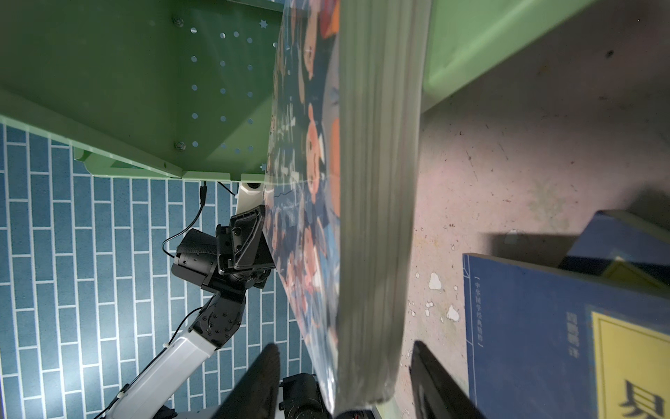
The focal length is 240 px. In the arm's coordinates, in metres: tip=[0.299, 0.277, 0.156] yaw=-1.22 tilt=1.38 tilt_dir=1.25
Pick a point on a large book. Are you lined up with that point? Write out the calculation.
Large book: pixel (568, 335)
Spot straight below the gripper: (556, 333)
Gap right in the picture ≈ 0.005 m
Gap up in the picture ≈ 0.000 m
Picture right, in the arm's axes = (cos(yaw), sin(yaw)) = (cos(-1.22), sin(-1.22)) = (0.344, -0.939)
Picture up, in the arm's axes = (-sin(yaw), cos(yaw)) = (0.939, 0.344)
Move = gap right × picture right + gap up × picture up = 0.005 × (0.344, -0.939) + 0.000 × (0.939, 0.344) = (0.002, -0.005) m
Goal = tip + move = (0.299, 0.277) + (0.002, -0.005) = (0.301, 0.272) m
Length of the move = √(0.002² + (-0.005)²) = 0.005 m
Lined up (within 0.02 m)? 0.005 < 0.02, so yes
